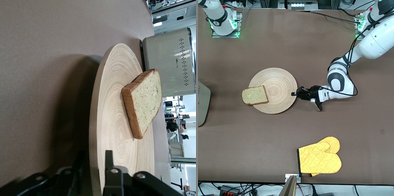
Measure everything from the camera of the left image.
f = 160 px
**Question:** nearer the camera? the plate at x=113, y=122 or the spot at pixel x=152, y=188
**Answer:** The spot at pixel x=152, y=188.

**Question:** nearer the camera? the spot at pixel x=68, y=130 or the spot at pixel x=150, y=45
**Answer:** The spot at pixel x=68, y=130.

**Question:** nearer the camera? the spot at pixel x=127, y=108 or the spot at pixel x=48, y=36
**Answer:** The spot at pixel x=48, y=36.

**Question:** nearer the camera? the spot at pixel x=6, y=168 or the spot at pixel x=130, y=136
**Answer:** The spot at pixel x=6, y=168.

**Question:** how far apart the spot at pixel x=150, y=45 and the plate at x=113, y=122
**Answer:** ~46.6 centimetres.

